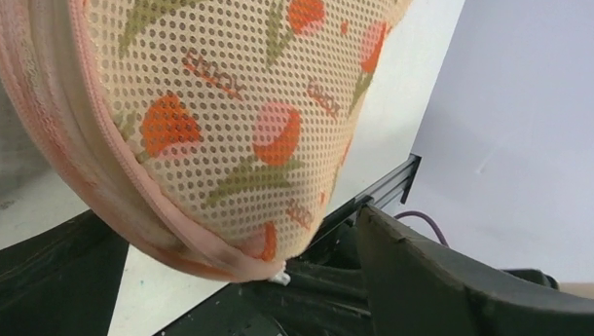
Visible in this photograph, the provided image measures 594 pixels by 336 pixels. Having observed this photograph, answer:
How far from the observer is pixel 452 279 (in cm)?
8.3

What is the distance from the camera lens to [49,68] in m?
0.090

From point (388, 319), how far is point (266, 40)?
0.301 ft

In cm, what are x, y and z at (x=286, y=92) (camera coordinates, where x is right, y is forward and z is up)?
(-0.4, 14.7, 2.6)

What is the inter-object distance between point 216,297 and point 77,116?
252 mm

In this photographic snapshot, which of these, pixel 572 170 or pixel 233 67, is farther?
pixel 572 170

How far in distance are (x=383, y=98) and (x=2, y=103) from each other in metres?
0.392

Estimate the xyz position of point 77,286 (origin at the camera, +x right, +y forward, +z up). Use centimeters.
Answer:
(-5.4, 9.9, -2.9)

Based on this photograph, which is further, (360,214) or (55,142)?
(360,214)

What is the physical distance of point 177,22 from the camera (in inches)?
4.40

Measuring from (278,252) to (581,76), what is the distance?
61.6 centimetres

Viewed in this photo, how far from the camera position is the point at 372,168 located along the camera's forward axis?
0.544 meters

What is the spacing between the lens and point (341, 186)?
18.37 inches

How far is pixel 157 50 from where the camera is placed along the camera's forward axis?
0.353 ft

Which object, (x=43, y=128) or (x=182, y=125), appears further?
(x=182, y=125)

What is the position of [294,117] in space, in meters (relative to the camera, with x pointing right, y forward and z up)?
(-0.001, 0.151, 0.018)

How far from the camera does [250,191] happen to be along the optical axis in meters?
0.136

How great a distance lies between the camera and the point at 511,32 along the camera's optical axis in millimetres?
633

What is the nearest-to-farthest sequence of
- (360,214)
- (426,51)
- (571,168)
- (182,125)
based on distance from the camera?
(182,125) → (360,214) → (426,51) → (571,168)

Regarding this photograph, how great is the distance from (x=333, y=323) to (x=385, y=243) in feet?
0.253

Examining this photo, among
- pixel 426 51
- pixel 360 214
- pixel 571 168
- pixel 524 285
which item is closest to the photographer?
pixel 524 285

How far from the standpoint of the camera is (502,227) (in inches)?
27.81

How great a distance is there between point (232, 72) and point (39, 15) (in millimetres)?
54
